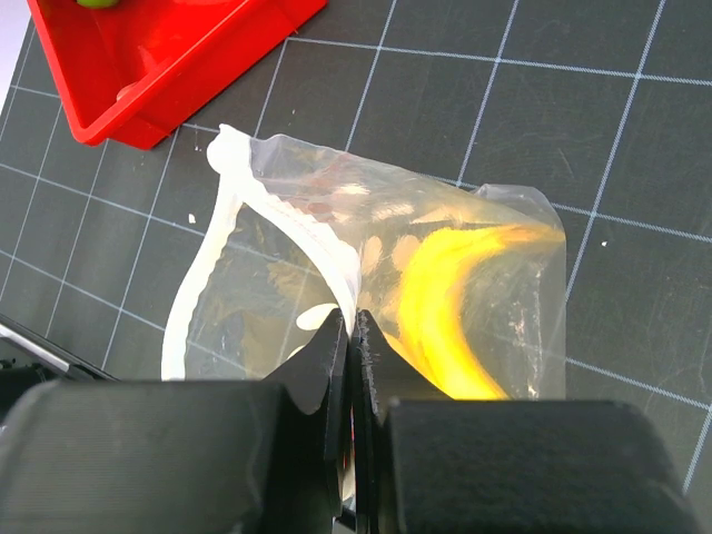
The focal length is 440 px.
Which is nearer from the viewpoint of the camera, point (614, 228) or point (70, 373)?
point (614, 228)

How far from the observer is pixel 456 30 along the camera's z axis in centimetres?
37.5

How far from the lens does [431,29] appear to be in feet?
1.258

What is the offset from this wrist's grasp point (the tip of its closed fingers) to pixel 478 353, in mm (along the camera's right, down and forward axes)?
(92, 46, 172)

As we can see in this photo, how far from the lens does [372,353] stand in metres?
0.100

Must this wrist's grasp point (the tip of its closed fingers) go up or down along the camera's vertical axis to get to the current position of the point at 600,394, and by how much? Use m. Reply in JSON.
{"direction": "down", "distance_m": 0.073}

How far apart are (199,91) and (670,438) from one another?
0.495 meters

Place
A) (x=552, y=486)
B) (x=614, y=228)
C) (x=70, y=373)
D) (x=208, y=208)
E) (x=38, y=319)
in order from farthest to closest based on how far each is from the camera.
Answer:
(x=38, y=319) > (x=70, y=373) > (x=208, y=208) > (x=614, y=228) > (x=552, y=486)

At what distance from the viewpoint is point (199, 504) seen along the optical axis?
0.095 ft

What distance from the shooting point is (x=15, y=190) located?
0.572 metres

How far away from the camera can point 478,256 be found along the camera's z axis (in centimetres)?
32.0

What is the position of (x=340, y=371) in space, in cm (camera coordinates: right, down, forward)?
(-0.4, 2.2, 9.2)

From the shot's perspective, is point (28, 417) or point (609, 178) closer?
point (28, 417)

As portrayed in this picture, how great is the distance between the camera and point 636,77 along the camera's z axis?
0.321m

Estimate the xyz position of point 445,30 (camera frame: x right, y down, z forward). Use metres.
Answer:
(0.077, -0.207, 0.379)

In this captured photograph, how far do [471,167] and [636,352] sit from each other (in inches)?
7.21

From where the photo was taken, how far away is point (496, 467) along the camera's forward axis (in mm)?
31

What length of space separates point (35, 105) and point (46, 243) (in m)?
0.194

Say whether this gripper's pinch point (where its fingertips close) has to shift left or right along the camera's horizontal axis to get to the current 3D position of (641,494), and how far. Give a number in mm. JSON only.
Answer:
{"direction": "right", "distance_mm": 22}

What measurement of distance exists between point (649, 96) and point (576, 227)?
4.26 inches

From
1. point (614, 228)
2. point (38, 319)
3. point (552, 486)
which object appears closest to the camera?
point (552, 486)

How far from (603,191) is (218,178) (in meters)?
0.354

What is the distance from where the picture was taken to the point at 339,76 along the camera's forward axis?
41.2 centimetres

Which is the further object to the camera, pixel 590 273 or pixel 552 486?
pixel 590 273

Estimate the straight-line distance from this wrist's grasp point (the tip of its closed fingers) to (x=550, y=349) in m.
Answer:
0.230

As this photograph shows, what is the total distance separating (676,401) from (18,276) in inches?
27.75

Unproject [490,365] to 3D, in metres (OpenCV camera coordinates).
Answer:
(0.098, 0.073, 0.322)
